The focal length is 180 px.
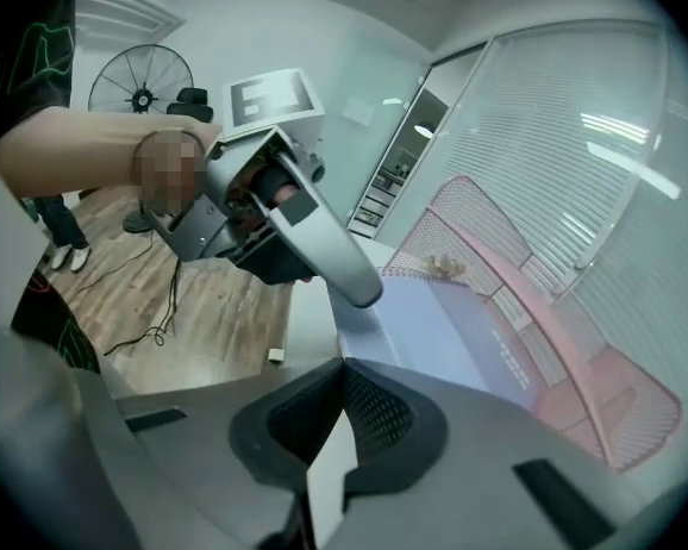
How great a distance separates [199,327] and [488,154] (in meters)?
1.630

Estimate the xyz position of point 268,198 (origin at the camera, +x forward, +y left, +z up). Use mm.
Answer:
(113, 52, 53)

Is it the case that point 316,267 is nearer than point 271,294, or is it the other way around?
point 316,267

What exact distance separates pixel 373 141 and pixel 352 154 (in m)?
0.256

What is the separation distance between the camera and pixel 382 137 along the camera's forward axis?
1.583 metres

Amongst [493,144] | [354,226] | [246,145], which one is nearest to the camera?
[246,145]

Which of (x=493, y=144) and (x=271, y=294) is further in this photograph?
(x=271, y=294)

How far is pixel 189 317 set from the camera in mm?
780

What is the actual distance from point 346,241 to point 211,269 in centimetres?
129.7

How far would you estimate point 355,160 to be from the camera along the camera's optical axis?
1725 millimetres

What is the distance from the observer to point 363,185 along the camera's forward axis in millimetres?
1926

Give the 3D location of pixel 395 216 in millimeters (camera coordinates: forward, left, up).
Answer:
(1199, -363, 414)

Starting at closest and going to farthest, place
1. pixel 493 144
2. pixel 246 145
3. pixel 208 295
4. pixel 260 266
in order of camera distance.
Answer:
pixel 246 145 < pixel 260 266 < pixel 493 144 < pixel 208 295

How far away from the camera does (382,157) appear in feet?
5.670

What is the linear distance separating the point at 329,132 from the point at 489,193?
1.619 meters

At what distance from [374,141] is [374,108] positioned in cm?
33.0

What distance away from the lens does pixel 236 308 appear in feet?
3.062

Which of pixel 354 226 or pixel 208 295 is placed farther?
pixel 354 226

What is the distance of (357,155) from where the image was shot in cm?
169.5

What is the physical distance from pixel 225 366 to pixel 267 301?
43.2cm

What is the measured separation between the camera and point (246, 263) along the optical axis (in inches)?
5.86

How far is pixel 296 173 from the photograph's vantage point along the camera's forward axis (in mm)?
104

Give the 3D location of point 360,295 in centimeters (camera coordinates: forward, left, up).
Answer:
(12.4, -1.1, -1.5)
